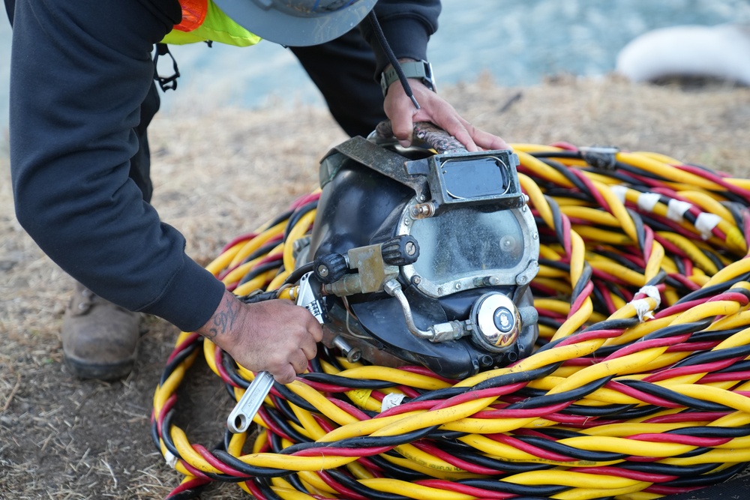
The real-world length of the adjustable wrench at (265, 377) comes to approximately 0.8 feet.
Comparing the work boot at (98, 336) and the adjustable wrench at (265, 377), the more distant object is the work boot.
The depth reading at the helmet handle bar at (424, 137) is 5.2 feet.
